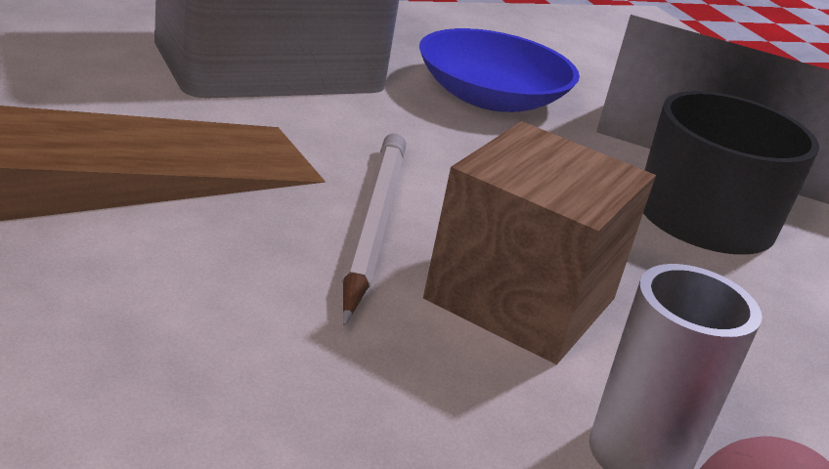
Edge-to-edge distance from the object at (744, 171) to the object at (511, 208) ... 5.9 cm
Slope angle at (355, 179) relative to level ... 0°
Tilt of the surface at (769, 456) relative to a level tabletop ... 23°
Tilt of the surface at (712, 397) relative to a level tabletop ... 89°
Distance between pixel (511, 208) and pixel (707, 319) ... 6.5 cm
